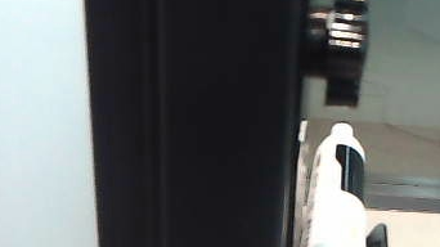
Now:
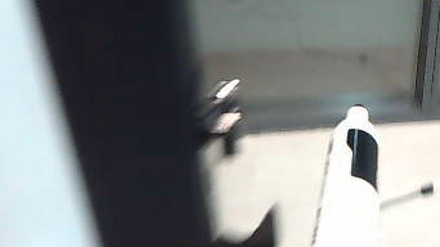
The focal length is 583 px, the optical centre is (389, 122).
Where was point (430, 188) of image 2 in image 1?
out of view
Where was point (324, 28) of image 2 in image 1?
[411, 111]
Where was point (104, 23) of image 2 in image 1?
moved
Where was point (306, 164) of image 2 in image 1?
hidden
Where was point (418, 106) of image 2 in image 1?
out of view
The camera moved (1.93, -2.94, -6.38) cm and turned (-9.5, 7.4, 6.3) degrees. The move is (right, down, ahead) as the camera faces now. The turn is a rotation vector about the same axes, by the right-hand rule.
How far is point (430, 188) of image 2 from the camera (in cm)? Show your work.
Match in image 1: out of view, so can't triangulate
Estimated depth ≈ 165.3 cm
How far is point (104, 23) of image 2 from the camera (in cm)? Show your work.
Match in image 1: it moved, so can't triangulate
Estimated depth ≈ 13.4 cm
